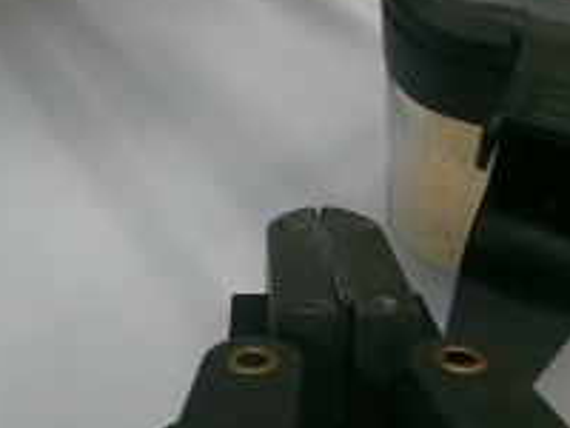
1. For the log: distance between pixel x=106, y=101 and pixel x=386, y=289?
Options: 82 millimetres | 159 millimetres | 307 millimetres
159 millimetres
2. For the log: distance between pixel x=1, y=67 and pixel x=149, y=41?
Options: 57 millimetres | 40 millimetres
57 millimetres
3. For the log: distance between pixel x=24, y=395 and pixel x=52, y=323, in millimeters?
21 millimetres.
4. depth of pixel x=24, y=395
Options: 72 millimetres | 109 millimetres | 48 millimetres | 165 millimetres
165 millimetres
